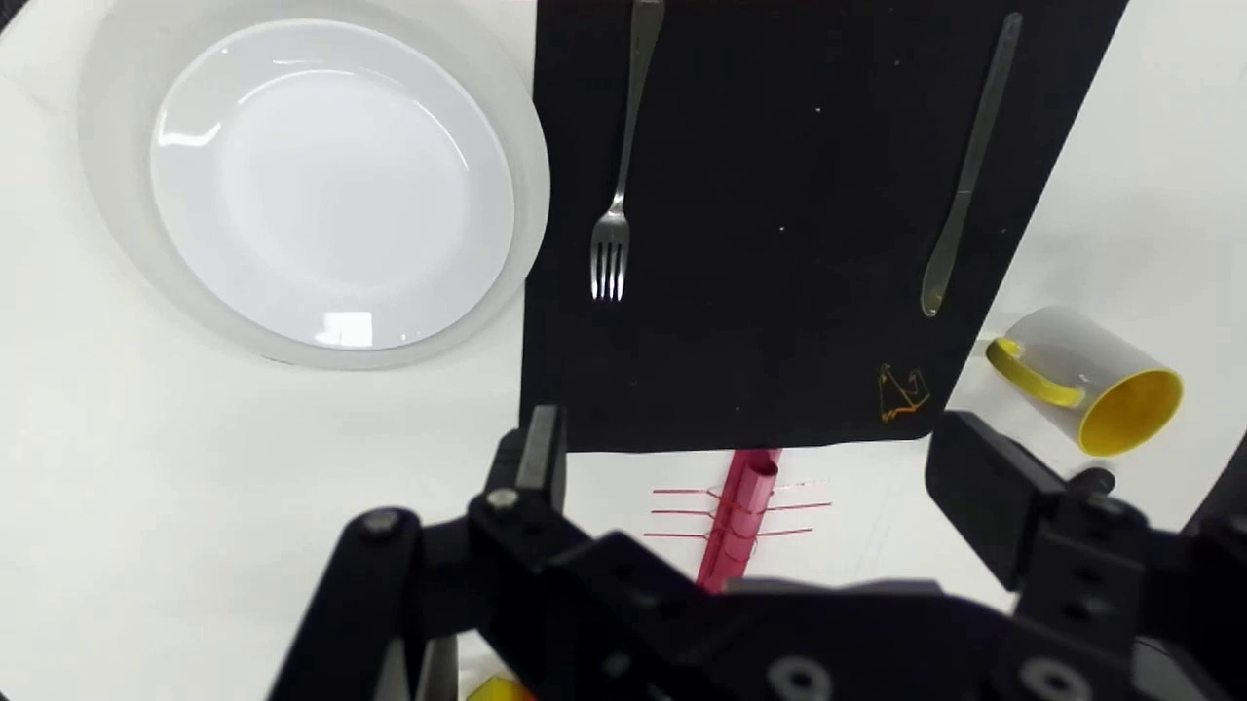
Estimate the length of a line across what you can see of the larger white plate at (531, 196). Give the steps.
Physical size ≈ 24.3 cm
Opposite edges: (89, 184), (548, 184)
Size in the image = 548 − 89 = 459 px
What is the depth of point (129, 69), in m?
0.328
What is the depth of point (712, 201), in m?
0.439
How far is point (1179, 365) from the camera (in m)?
0.615
